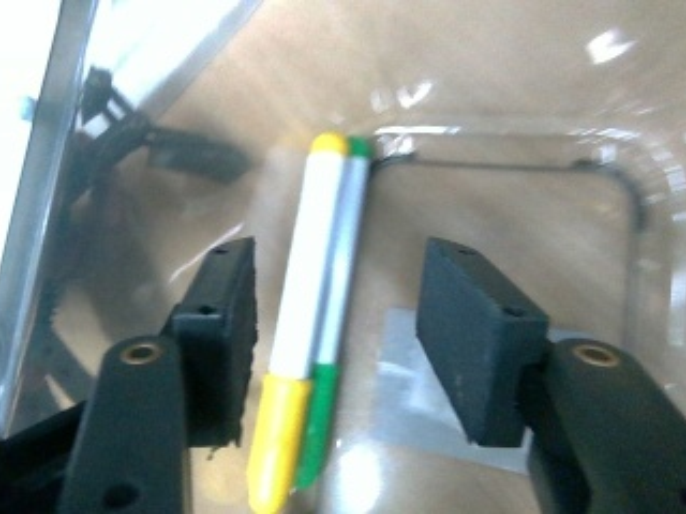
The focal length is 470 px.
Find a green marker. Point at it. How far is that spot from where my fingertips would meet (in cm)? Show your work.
Where the fingertips would meet: at (329, 283), depth ≈ 11.2 cm
Green marker: at (348, 210), depth ≈ 17.6 cm
Ahead = object depth - fingertip depth = 17.6 - 11.2 = 6.4 cm
Right of the fingertips ≈ 1.2 cm
Down from the fingertips ≈ -2.4 cm
Straight-line distance = sqrt(ahead^2 + right^2 + down^2) = sqrt(6.4^2 + 1.2^2 + (-2.4)^2) = 6.9 cm
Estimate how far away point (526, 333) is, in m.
0.073
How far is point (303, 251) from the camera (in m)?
0.167
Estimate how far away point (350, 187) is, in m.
0.177
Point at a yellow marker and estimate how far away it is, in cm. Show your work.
Location: (286, 384)
Edge pixels: (279, 319), (319, 327)
Size in the image = sqrt((319 - 279)^2 + (327 - 319)^2) = 41 px
Real size ≈ 1.4 cm
Distance from the camera = focal length * real size / size in the image = 470 * 1.4 / 41 = 16.0 cm
